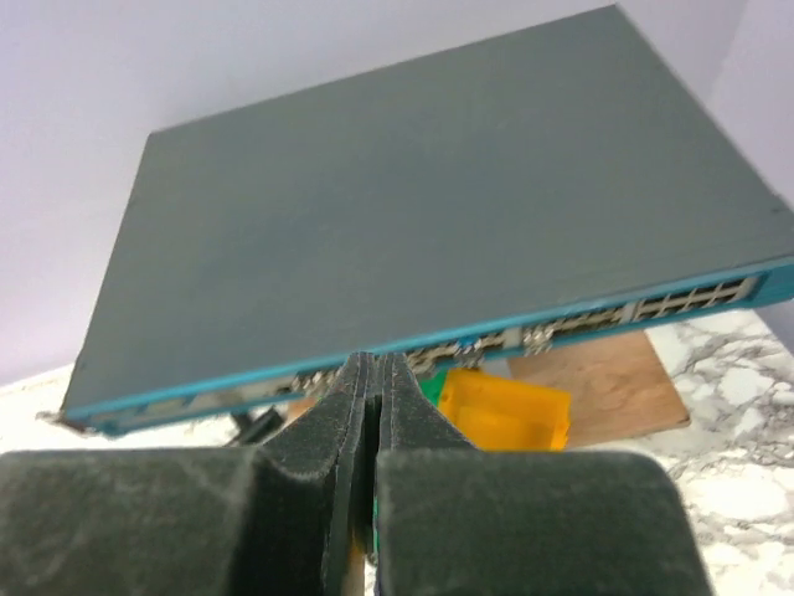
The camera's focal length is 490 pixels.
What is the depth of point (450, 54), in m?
0.428
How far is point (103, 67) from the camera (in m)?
0.425
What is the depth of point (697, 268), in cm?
26.0
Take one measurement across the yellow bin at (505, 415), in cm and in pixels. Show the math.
True size: about 12.2 cm
Edges: (439, 400), (567, 430)
Size in pixels = sqrt((567 - 439)^2 + (430 - 400)^2) = 131 px
